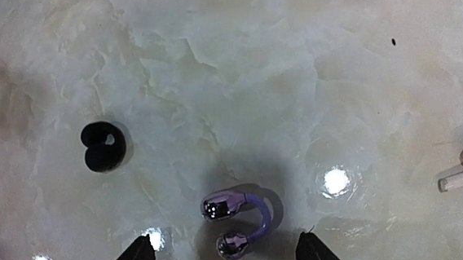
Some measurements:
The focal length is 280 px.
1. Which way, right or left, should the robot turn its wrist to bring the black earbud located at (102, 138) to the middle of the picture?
left
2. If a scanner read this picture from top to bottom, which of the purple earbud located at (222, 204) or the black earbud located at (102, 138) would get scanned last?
the purple earbud
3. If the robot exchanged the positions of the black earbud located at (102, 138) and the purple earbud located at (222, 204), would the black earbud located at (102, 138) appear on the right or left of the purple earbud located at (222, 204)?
right
